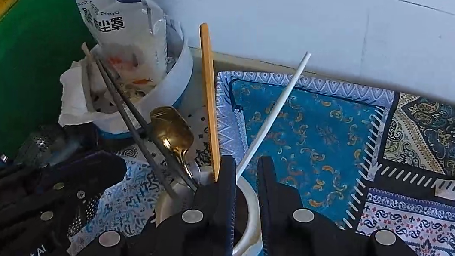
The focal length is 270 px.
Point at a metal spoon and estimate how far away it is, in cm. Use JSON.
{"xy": [172, 130], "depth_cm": 20.4}
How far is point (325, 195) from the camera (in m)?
0.28
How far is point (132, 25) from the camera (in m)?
0.25
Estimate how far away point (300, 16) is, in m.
0.28
